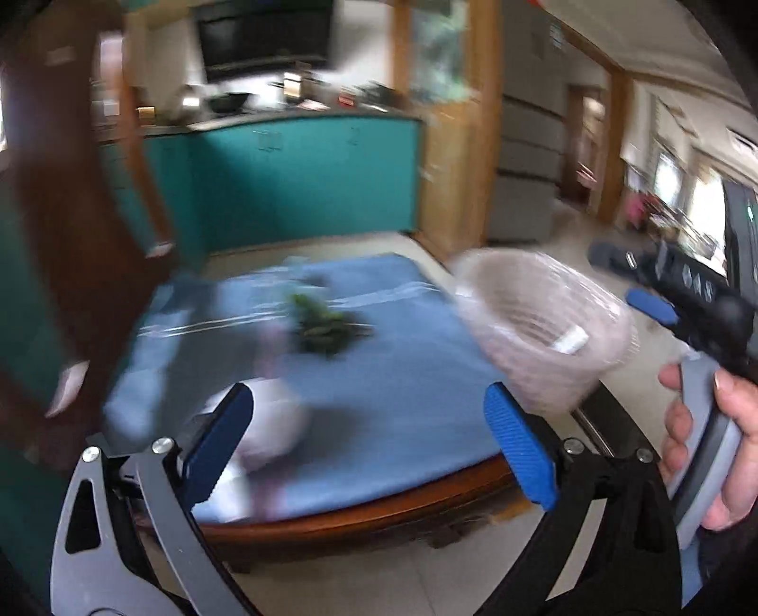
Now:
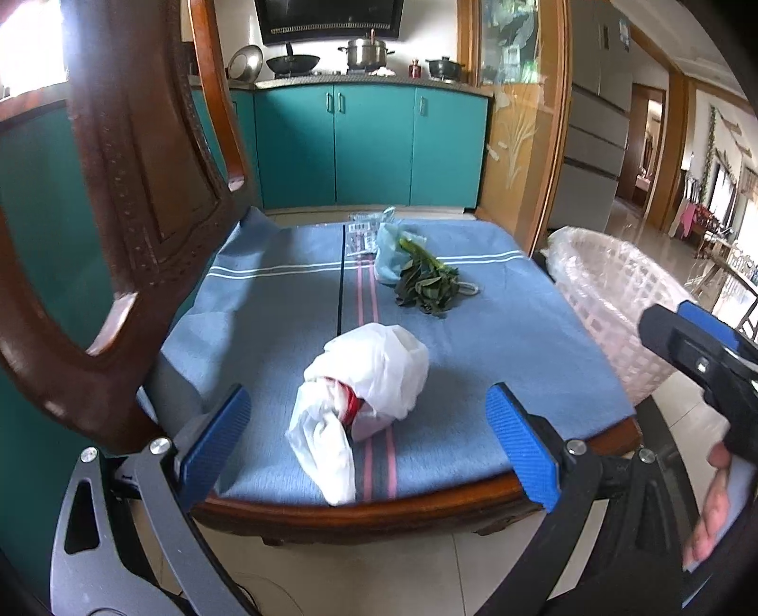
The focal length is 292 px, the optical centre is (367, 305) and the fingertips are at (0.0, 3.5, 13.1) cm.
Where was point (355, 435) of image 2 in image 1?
[250, 467]
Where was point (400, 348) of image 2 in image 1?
[269, 400]
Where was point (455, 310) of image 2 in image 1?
[351, 352]
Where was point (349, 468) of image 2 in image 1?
[241, 494]
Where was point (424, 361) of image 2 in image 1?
[291, 409]
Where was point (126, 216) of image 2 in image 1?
[64, 300]
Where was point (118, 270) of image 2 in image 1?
[63, 343]
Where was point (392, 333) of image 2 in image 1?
[268, 387]
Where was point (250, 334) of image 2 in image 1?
[179, 387]
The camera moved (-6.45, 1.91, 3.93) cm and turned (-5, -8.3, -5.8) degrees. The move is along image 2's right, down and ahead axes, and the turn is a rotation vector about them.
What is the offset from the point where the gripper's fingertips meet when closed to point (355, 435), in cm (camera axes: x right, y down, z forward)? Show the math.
In image 1: (250, 467)
Lens distortion: too large to triangulate
Estimated depth: about 15.9 cm
Right of the camera: about -0.7 cm
Down from the camera: about 7.6 cm
Offset = (right, down, depth) - fingertips = (-0.7, 7.6, 15.9) - (0.0, 3.5, 13.1) = (-0.7, 4.1, 2.8) cm
Is that point where the fingertips would close? no
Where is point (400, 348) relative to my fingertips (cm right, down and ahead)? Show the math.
In image 1: (269, 400)
Lens distortion: too large to triangulate
Estimated depth: about 16.1 cm
Right of the camera = (x - centre x) * depth / focal length = (400 - 367) * 16.1 / 292 = 1.8 cm
Down from the camera = (y - centre y) * depth / focal length = (348 - 305) * 16.1 / 292 = 2.4 cm
Offset = (right, down, depth) - fingertips = (1.8, 2.4, 16.1) - (0.0, 3.5, 13.1) = (1.8, -1.1, 3.0) cm
Is that point where the fingertips would close? no
